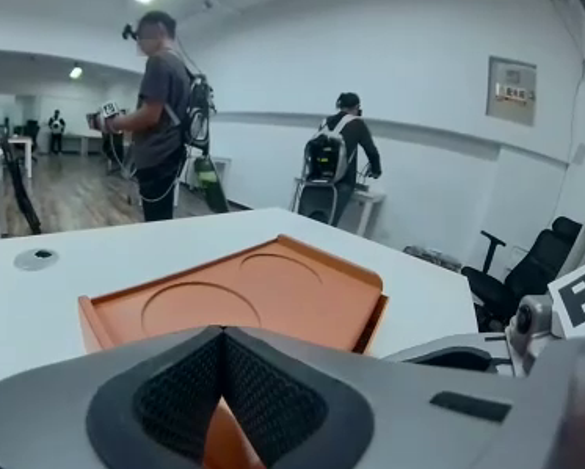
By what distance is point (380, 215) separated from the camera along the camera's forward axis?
8.403 ft

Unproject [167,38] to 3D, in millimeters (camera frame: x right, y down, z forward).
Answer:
(-572, -1008, 852)

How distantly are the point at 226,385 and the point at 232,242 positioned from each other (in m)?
0.37

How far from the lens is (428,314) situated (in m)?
0.37

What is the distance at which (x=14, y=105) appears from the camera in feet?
6.70

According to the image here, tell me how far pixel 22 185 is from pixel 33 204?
4.206 ft

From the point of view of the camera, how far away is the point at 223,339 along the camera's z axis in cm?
10.0

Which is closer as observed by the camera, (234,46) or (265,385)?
(265,385)

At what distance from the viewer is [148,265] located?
0.971 ft

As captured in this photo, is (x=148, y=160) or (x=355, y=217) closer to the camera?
(x=148, y=160)

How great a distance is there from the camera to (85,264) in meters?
0.24

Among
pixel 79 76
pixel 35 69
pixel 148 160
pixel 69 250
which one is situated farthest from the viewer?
pixel 79 76

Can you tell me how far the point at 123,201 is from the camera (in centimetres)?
254.5

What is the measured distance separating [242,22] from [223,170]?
232.9 centimetres

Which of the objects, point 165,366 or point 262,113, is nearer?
point 165,366

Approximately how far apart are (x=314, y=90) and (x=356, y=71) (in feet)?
1.72

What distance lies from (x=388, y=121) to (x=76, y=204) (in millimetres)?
3630

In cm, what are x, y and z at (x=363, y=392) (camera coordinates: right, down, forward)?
(2.0, 4.1, 5.9)

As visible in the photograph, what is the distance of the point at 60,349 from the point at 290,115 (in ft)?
10.24

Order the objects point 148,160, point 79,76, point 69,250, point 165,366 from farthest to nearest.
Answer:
point 79,76, point 148,160, point 69,250, point 165,366

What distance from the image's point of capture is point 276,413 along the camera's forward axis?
7.2cm

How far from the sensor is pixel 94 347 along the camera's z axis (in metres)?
0.10

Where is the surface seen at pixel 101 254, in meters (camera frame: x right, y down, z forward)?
(-0.278, 0.037, 0.276)
